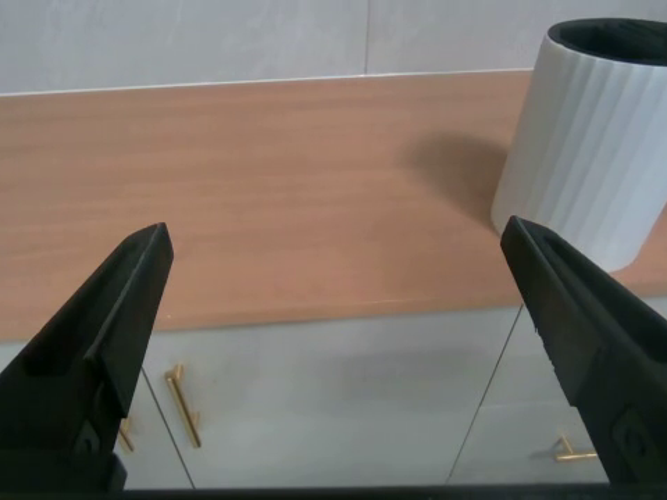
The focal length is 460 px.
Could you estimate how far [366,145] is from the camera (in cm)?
67.0

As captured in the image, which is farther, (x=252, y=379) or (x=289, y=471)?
(x=289, y=471)

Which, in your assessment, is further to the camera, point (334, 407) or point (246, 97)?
point (246, 97)

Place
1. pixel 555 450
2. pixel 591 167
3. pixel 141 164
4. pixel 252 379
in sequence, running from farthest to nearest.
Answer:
pixel 555 450
pixel 141 164
pixel 252 379
pixel 591 167

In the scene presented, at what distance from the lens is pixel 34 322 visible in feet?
1.29

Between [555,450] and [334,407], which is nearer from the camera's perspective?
[334,407]

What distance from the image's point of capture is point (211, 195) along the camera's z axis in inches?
21.96

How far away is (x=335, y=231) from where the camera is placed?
1.664ft

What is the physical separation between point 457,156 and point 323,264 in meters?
0.30

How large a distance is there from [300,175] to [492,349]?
315 mm

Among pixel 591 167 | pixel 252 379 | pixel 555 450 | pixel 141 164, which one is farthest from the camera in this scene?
pixel 555 450

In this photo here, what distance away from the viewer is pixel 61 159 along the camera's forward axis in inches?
24.49

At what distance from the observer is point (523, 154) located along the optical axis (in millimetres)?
457

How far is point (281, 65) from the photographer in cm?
86.3

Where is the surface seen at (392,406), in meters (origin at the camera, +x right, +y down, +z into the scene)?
(0.074, 0.199, 0.578)

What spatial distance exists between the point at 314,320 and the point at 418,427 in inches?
11.93

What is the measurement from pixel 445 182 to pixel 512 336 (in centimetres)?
20.9

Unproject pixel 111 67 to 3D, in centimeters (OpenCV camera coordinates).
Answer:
(-41.1, -33.9, 81.7)

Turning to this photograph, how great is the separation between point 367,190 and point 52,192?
401mm

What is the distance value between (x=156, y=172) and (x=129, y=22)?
36.2 cm

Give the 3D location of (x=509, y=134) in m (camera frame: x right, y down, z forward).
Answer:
(0.266, -0.176, 0.707)

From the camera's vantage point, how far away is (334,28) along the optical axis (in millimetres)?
833

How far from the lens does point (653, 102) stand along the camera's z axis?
362 mm
